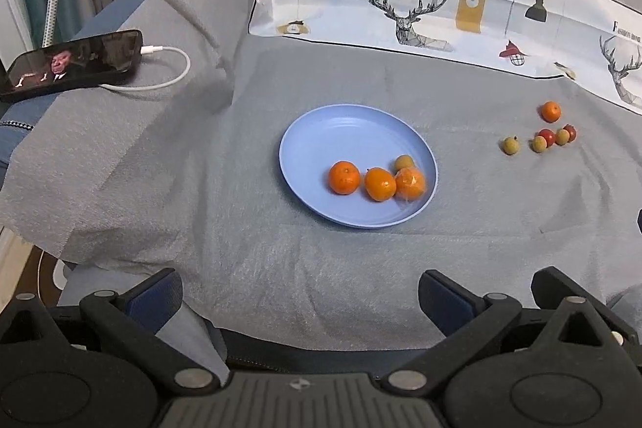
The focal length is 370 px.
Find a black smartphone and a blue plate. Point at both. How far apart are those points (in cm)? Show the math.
Black smartphone: pixel (91, 61), depth ≈ 29.8 cm
Blue plate: pixel (366, 137), depth ≈ 48.0 cm
Offset across the image ≈ 29.6 cm
Depth offset = 48.0 - 29.8 = 18.2 cm
Total distance = √(offset across the image² + depth offset²) = √(29.6² + 18.2²) = 34.7 cm
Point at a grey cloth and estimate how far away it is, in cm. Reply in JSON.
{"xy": [143, 183], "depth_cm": 29.5}
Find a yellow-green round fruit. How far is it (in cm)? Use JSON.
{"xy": [510, 146], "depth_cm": 48.4}
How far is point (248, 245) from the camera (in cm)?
38.1
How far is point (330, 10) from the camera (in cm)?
70.2
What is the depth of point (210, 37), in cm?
42.3
